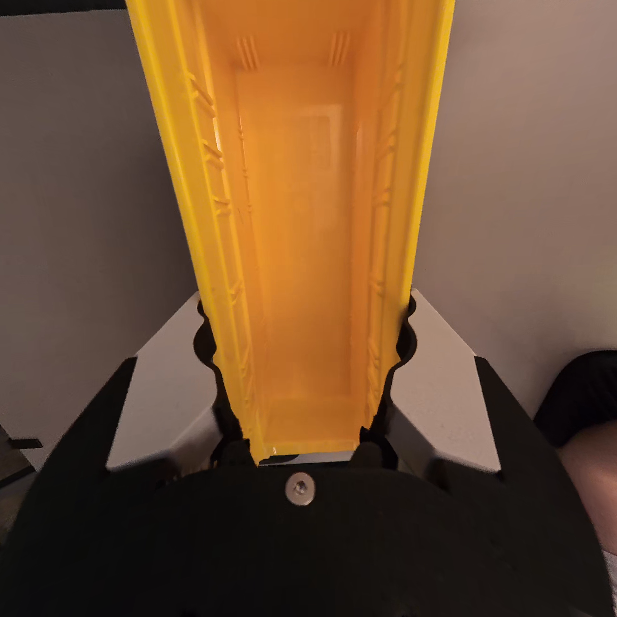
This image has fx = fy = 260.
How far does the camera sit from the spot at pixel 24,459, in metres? ~1.426 m
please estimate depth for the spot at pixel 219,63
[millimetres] ~140 mm
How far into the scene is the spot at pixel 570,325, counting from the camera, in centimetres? ~35.1 cm
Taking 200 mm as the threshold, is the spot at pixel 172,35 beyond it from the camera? no
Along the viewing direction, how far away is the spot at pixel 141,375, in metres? ~0.080 m
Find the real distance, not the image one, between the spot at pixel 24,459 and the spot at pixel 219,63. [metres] ~2.210 m
